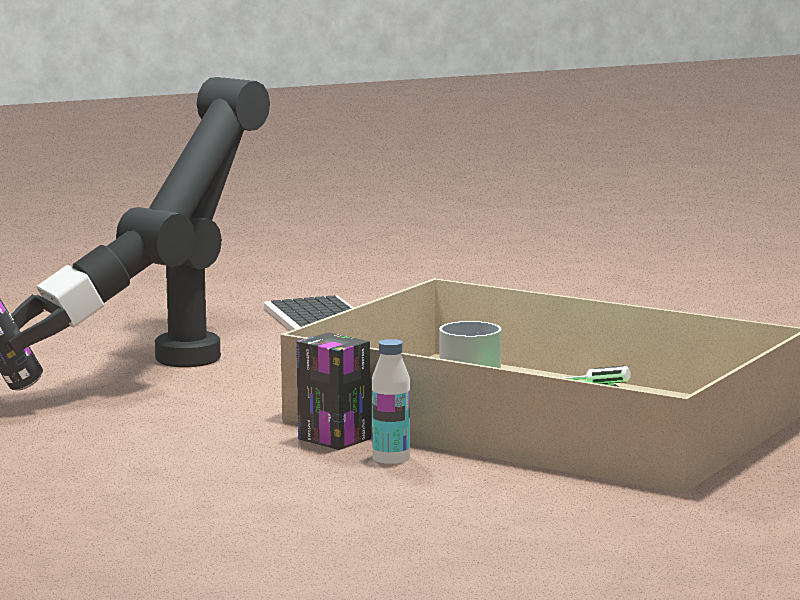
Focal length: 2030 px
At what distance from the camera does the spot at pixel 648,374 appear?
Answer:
Approximately 9.5 ft
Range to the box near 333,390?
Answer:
Approximately 8.6 ft
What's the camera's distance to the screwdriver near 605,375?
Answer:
Approximately 9.2 ft
